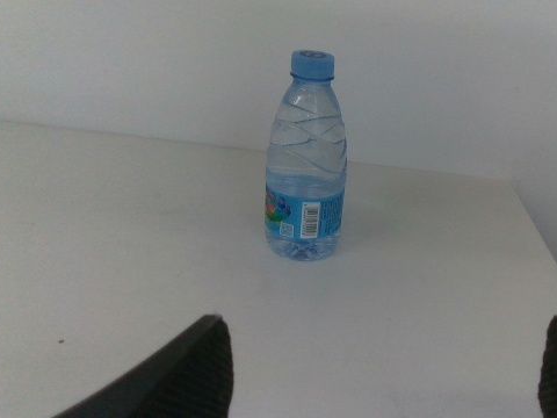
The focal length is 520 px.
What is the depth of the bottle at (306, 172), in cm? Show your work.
Actual size ≈ 17.1 cm
Endpoints: (304, 259), (309, 51)
Apparent size = √((309 - 304)² + (259 - 51)²) = 208 px
Depth = focal length · actual size / apparent size = 520 · 17.1 / 208 = 42.8 cm
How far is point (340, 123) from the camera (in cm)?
42.7
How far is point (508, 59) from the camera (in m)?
0.59
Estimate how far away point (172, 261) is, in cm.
42.7
